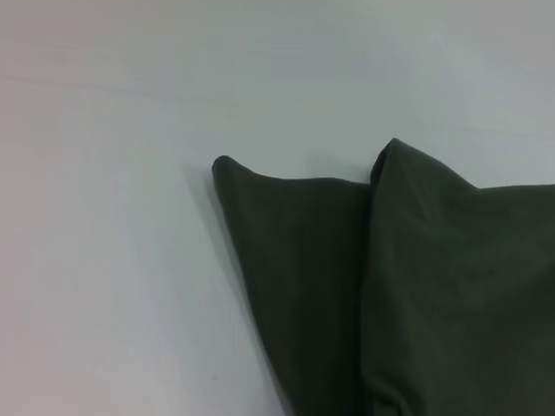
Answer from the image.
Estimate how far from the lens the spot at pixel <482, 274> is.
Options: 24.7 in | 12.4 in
12.4 in

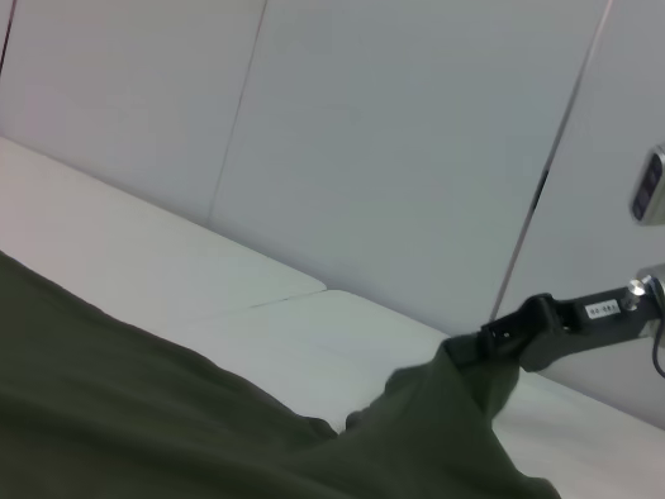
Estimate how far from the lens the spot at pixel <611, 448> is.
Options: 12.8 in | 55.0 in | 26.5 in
26.5 in

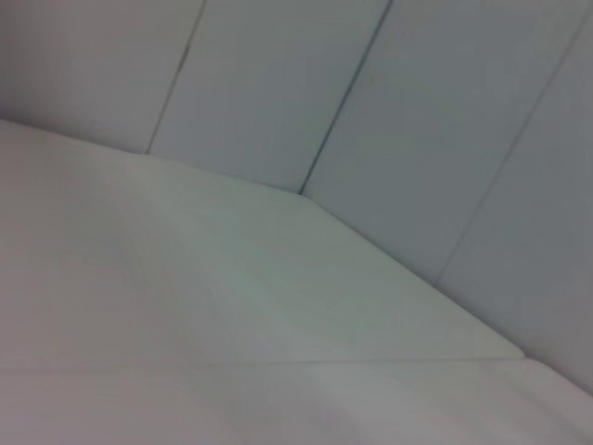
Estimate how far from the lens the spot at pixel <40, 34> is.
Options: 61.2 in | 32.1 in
32.1 in

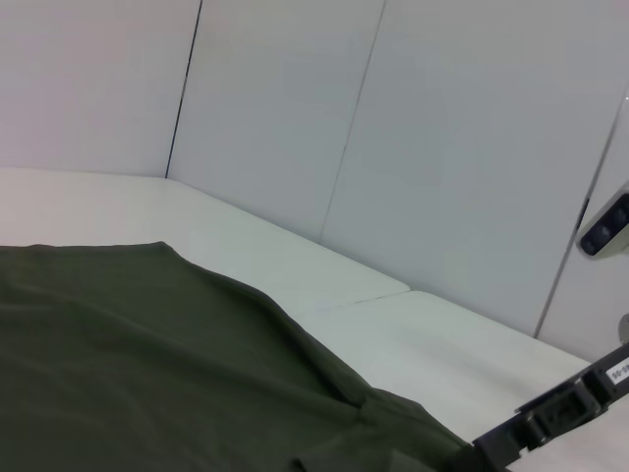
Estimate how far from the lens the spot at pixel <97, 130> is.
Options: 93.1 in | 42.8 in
42.8 in

